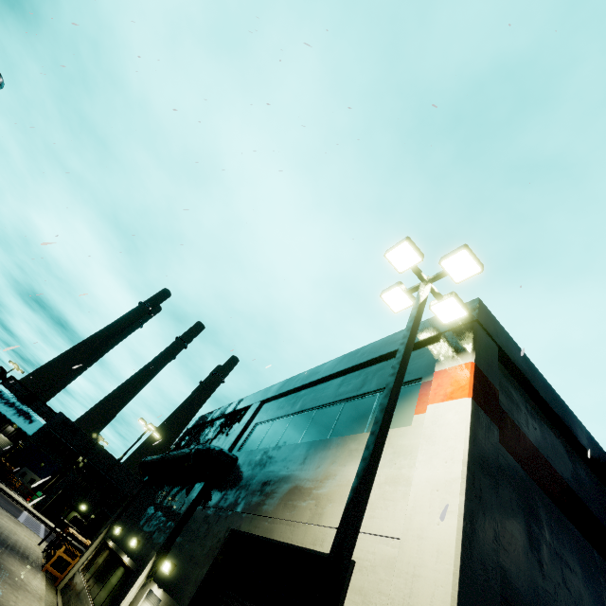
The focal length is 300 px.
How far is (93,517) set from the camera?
35.7m

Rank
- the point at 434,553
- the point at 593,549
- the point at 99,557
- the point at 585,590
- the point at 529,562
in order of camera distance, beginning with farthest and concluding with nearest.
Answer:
the point at 99,557, the point at 593,549, the point at 585,590, the point at 529,562, the point at 434,553

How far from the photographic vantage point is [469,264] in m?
6.68

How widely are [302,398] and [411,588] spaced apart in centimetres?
843

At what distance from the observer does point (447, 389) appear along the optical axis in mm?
6496

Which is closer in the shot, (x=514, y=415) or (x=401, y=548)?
(x=401, y=548)

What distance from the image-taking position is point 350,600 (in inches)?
188

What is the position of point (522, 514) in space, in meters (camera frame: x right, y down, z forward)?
(4.09, 3.95, 5.66)

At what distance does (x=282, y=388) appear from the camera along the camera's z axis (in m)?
14.3

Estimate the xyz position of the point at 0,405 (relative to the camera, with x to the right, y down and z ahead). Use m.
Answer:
(-47.58, 16.16, 47.66)

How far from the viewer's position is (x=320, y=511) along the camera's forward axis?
6738mm

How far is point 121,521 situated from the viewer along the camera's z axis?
1770 cm

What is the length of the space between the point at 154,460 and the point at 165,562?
8691 mm

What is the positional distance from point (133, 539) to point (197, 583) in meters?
8.53

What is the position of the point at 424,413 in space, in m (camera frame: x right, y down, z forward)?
(2.71, 2.46, 6.75)

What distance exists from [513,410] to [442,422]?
2.70 m

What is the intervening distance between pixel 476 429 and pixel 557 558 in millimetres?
3015

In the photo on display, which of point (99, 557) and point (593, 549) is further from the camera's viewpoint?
point (99, 557)

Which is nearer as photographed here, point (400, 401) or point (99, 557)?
point (400, 401)

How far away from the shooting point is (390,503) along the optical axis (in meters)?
5.61

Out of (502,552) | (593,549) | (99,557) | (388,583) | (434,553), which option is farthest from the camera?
(99,557)

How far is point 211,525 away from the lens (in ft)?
32.1

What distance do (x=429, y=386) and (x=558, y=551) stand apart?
366 cm
